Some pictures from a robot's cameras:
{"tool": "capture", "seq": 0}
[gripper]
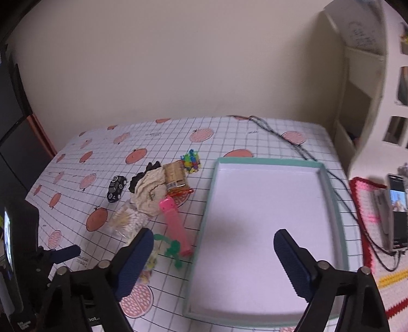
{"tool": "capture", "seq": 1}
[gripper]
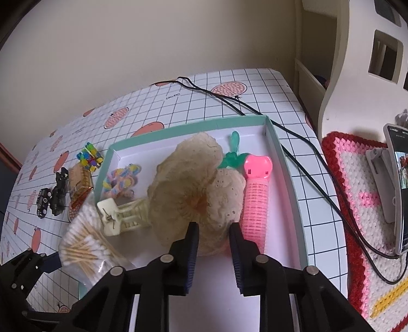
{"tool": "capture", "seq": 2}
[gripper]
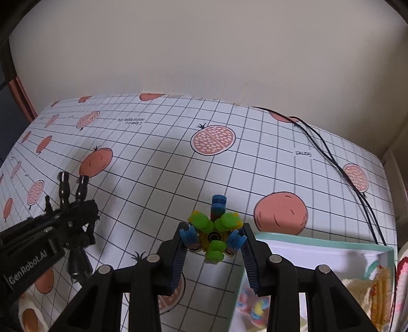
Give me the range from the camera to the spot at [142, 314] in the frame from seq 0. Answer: Its depth is about 6.6 in.
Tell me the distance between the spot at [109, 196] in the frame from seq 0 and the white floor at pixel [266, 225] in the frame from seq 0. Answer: They're about 13.2 in apart.
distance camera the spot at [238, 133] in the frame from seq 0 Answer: That's 17.7 in.
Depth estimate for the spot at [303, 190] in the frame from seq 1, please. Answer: Roughly 6.2 in.
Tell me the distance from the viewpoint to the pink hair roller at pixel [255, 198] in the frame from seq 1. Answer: Around 5.4 in.
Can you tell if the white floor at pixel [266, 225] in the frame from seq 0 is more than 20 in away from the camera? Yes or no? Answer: no
